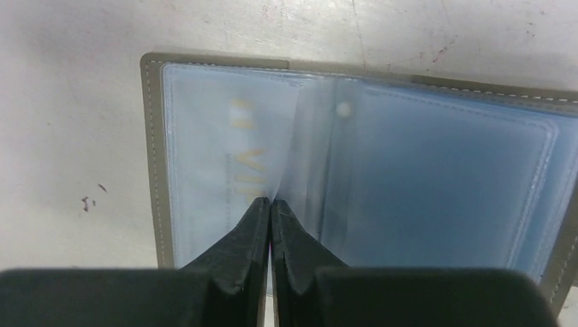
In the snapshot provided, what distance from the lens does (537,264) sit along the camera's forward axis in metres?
0.132

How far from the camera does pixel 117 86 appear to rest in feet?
0.514

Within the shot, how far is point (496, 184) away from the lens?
12.4cm

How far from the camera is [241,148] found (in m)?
0.150

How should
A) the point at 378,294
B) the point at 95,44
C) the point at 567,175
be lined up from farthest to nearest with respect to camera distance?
the point at 95,44 > the point at 567,175 > the point at 378,294

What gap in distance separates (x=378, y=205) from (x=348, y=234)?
0.71 inches

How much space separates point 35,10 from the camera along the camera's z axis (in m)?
0.154

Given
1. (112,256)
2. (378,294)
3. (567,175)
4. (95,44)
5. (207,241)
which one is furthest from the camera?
(112,256)

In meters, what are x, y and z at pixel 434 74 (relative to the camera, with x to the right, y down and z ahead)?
(0.048, -0.029, 0.124)

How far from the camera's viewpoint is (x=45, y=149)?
17.9 cm

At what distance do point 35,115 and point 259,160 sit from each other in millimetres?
115

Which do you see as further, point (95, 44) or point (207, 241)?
point (207, 241)

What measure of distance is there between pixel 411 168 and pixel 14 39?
179mm

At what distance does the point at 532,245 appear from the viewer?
0.425ft

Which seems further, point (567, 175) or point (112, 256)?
point (112, 256)

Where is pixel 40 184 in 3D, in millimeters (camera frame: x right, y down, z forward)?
(-130, 11, 189)

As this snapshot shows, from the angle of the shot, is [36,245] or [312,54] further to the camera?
[36,245]

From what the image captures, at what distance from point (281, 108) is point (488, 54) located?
7.1 cm

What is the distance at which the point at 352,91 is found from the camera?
13.0 centimetres

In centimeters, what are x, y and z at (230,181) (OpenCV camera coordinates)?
(-2.5, 0.8, 15.7)

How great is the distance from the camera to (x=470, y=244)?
0.134 meters

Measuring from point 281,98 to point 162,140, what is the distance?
0.192 ft

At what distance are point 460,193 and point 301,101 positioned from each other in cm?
6.3
